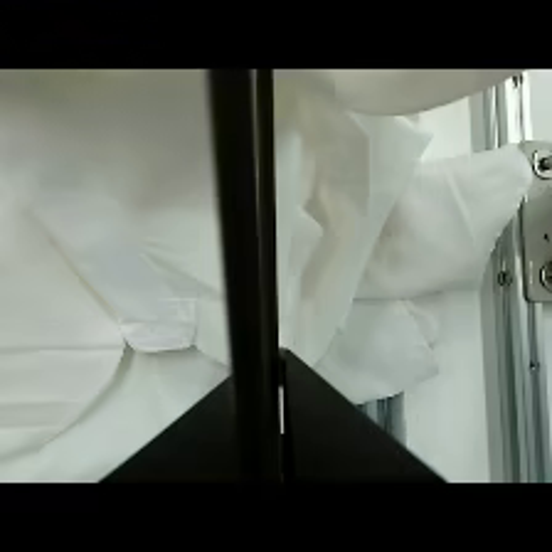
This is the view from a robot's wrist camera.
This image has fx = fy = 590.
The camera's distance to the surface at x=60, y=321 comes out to twenty-six centimetres.
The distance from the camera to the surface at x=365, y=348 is thirty-two centimetres.
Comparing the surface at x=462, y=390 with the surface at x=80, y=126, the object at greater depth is the surface at x=462, y=390.
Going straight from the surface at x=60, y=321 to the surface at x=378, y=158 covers seventeen centimetres.
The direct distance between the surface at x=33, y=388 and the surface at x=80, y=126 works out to twelve centimetres.
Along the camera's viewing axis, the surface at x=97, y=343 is twenty-seven centimetres out.
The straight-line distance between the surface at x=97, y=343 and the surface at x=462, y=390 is twenty-one centimetres.
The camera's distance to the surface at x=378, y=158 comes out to thirty centimetres.
